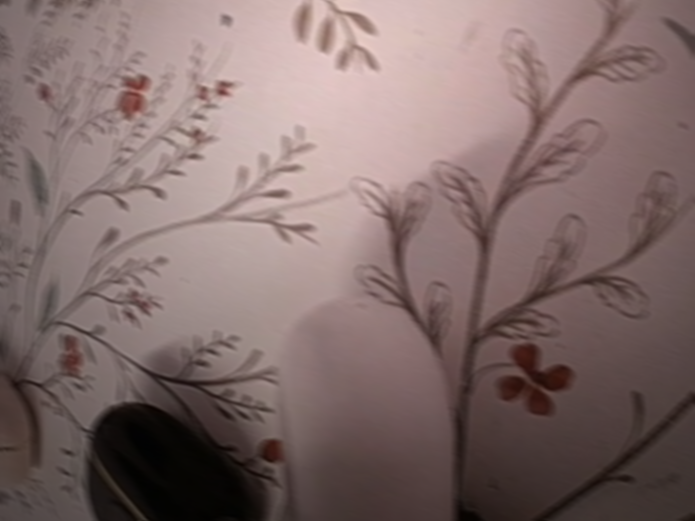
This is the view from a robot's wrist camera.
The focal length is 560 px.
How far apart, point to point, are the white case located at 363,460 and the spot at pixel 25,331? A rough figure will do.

~7 inches

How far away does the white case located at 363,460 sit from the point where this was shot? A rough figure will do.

~3 inches

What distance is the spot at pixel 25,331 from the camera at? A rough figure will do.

~8 inches

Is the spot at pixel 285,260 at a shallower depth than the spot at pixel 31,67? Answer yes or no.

yes

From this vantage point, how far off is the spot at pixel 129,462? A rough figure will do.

~5 inches

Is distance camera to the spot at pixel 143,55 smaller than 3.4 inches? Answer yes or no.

no

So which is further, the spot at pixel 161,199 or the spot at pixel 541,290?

the spot at pixel 161,199

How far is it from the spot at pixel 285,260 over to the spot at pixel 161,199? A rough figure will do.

~2 inches

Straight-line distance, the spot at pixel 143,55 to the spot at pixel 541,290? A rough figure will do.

~5 inches

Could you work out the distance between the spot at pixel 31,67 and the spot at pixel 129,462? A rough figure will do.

~6 inches

